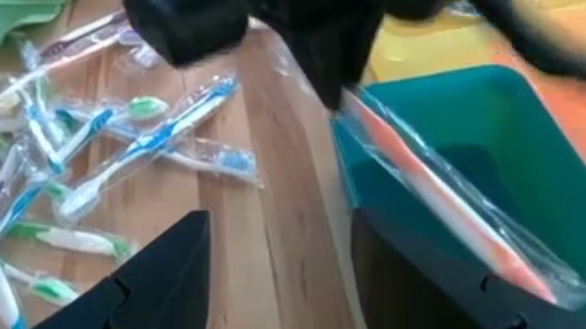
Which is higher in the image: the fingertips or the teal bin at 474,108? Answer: the teal bin at 474,108
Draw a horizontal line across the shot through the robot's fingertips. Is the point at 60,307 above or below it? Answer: below
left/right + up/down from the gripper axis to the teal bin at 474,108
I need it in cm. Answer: 14.9 right, 5.1 down
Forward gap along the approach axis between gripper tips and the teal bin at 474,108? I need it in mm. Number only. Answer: 245
